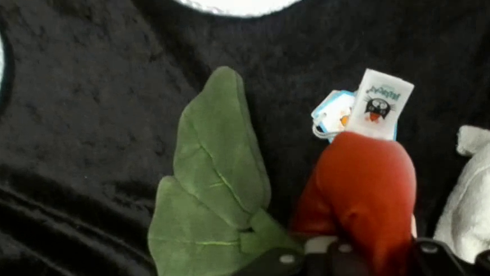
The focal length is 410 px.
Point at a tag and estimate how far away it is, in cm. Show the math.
Pixel: (386, 90)
Opposite edges: (355, 98), (399, 113)
Size in pixels = √((399 − 355)² + (113 − 98)²) = 46 px
True size ≈ 2.8 cm
Distance from the camera = focal length × true size ÷ size in pixels = 410 × 2.8 ÷ 46 = 25.0 cm
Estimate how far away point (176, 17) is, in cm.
22.5
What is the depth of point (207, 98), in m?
0.220
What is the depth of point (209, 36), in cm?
22.8
